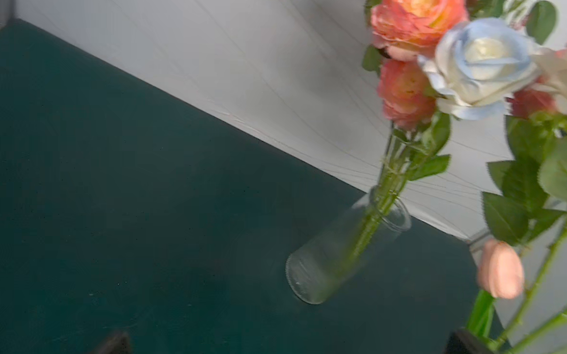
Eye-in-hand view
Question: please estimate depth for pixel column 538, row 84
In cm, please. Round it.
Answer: 23 centimeters

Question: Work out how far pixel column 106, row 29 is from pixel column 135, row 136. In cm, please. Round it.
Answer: 20 centimeters

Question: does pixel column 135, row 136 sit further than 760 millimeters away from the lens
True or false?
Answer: False

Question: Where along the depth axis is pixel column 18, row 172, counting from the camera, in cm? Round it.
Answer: 40 centimeters

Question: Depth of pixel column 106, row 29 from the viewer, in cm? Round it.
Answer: 57 centimeters

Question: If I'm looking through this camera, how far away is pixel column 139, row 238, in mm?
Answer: 427 millimeters

